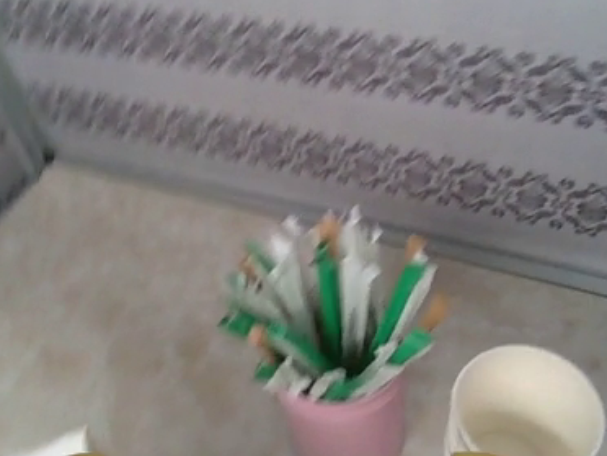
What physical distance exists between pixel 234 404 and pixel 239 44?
37.2 cm

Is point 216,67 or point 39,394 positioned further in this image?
point 216,67

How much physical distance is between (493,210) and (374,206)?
0.140 meters

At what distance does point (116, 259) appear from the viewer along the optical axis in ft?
2.540

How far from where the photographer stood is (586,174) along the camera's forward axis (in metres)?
0.626

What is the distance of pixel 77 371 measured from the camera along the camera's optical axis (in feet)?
2.197

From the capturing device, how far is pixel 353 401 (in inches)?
17.58

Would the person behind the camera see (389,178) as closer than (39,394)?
No

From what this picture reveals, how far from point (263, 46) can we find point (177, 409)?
381 millimetres

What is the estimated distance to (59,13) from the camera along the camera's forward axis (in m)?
0.755

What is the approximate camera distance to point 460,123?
25.27 inches

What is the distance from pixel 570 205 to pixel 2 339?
0.631 m

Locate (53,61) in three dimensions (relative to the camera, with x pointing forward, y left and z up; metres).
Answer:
(0.818, 0.324, 0.215)

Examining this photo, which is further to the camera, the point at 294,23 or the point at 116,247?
the point at 116,247

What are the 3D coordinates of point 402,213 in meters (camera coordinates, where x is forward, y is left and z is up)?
(0.762, -0.115, 0.017)

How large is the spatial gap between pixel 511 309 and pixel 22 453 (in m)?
0.509

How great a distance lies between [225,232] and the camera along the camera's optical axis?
0.785 meters

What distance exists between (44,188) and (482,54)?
606 mm

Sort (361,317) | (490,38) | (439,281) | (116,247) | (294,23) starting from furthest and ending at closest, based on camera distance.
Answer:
(116,247) → (439,281) → (294,23) → (490,38) → (361,317)

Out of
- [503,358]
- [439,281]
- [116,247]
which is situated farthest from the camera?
[116,247]

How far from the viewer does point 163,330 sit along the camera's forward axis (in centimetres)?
69.5

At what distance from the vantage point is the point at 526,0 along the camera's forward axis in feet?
1.755

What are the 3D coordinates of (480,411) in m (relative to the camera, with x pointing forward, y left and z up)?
(0.452, -0.124, -0.128)
